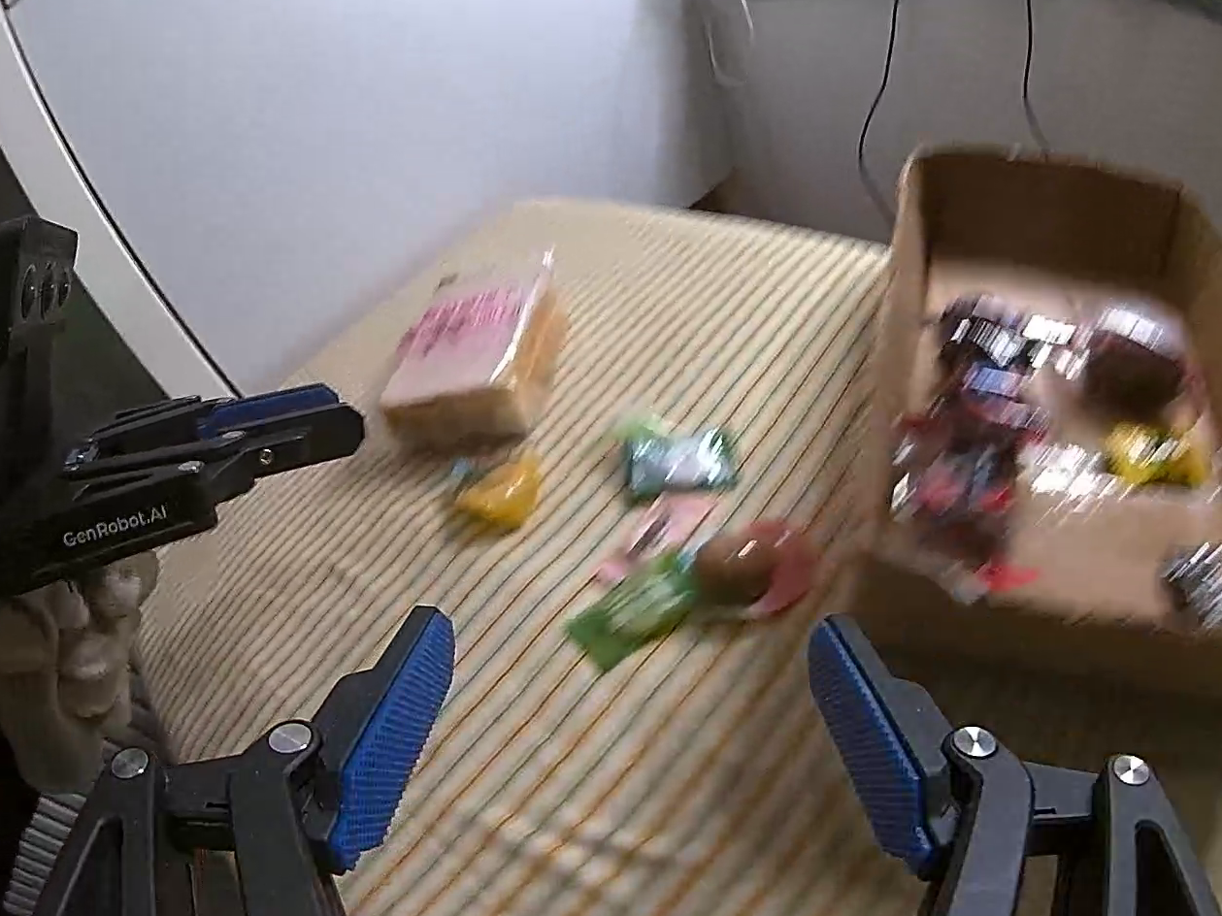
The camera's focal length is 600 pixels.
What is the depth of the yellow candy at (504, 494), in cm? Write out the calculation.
Actual size ≈ 2.6 cm
Edges: (489, 472), (524, 522)
Apparent size = √((524 − 489)² + (522 − 472)²) = 61 px
Depth = focal length × actual size / apparent size = 600 × 2.6 / 61 = 25.6 cm
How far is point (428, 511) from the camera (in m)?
0.263
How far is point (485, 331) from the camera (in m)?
0.283
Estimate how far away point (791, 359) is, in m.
0.269
